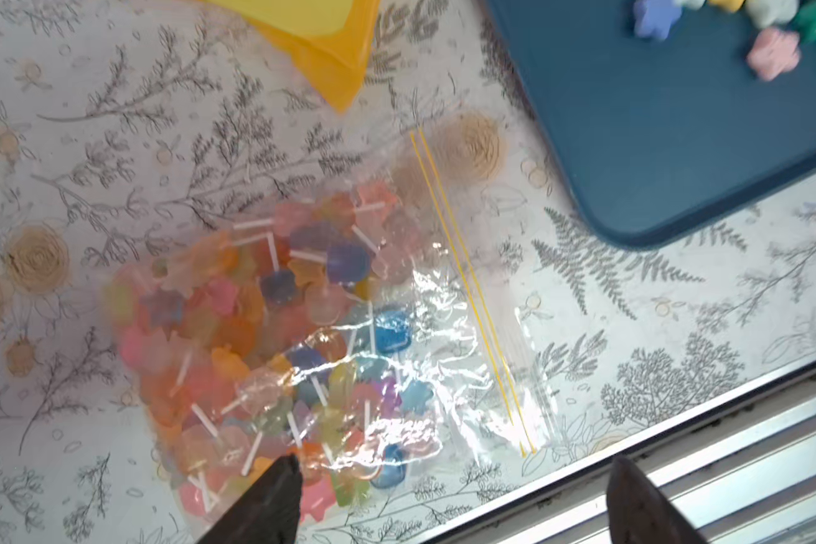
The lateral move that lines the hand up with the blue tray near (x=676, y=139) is 0.120m right.
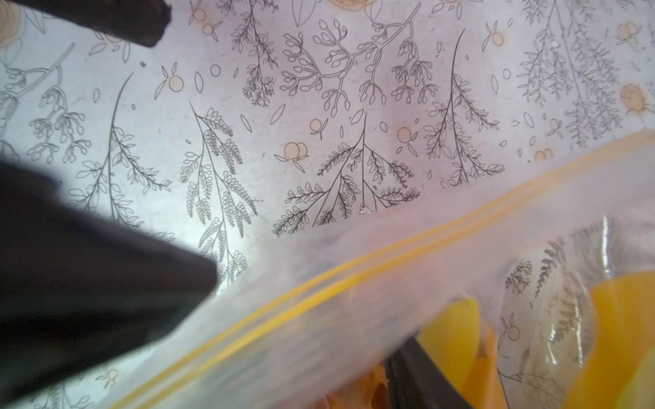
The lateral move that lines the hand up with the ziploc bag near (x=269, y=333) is 0.030m left.
